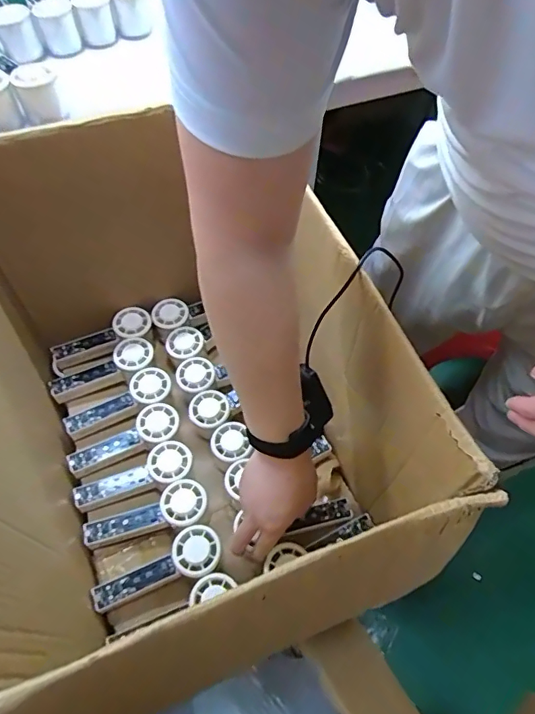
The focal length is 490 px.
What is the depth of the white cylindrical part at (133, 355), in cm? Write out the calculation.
Edges: (112, 355), (153, 355)
Real size ≈ 6.1 cm
Size in pixels = 153 - 112 = 41 px
Depth = focal length * real size / size in pixels = 490 * 6.1 / 41 = 72.9 cm
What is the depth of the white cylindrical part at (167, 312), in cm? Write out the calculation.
Edges: (150, 313), (189, 313)
Real size ≈ 6.3 cm
Size in pixels = 189 - 150 = 39 px
Depth = focal length * real size / size in pixels = 490 * 6.3 / 39 = 79.2 cm
